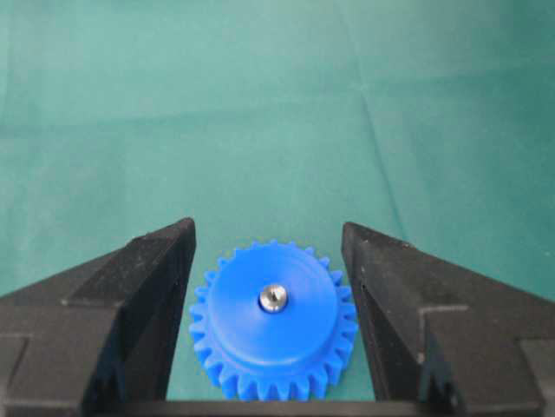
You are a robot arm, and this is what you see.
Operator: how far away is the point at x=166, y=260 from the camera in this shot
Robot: It's roughly 12.5 centimeters from the lens.
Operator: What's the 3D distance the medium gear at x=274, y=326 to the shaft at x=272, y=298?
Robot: ~1.2 centimeters
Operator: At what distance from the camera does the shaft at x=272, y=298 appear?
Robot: 25.1 centimeters from the camera.
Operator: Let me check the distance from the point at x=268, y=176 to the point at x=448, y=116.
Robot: Just about 12.5 centimeters.
